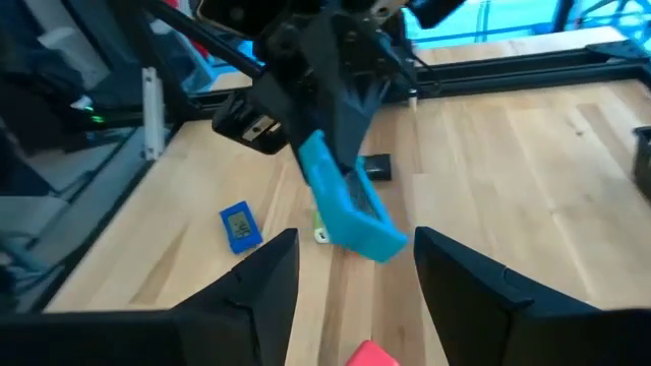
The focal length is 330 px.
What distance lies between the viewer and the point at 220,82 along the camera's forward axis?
26.90 inches

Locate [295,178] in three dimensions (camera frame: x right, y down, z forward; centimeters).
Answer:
(-4.8, -0.6, 43.8)

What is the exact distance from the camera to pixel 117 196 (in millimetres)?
479

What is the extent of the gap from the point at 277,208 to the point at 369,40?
0.269 m

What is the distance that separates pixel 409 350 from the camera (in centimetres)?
26.4

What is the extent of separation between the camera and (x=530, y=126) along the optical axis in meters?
0.429

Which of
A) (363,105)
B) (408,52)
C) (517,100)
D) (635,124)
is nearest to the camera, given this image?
(363,105)

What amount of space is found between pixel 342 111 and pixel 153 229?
14.21 inches

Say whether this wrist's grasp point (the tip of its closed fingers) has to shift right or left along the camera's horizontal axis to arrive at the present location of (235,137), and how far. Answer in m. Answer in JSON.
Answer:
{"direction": "left", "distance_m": 0.083}

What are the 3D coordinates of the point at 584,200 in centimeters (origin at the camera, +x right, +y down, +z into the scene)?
(25.8, 1.8, 33.4)

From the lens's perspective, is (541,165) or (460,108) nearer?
(541,165)

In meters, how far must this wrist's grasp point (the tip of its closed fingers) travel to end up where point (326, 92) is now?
0.083

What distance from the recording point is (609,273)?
278 millimetres

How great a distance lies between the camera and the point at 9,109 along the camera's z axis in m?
0.608

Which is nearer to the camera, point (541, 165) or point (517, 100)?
point (541, 165)

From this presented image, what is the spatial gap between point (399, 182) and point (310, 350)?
21.3cm

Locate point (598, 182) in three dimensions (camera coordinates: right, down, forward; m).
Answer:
(0.284, 0.000, 0.347)

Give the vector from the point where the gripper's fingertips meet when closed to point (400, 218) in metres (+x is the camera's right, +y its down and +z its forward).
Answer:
(0.064, 0.020, 0.252)

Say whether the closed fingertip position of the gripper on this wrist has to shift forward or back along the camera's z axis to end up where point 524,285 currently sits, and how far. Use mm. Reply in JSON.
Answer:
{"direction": "back", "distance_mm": 43}

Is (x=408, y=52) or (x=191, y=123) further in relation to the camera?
(x=191, y=123)

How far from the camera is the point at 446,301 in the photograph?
0.084 meters

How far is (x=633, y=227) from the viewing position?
0.996 feet

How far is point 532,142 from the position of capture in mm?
407

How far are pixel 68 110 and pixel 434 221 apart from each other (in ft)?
2.324

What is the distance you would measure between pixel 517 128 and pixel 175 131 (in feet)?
1.791

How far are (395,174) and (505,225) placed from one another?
0.136 m

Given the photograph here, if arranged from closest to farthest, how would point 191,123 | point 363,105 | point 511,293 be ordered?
point 511,293 < point 363,105 < point 191,123
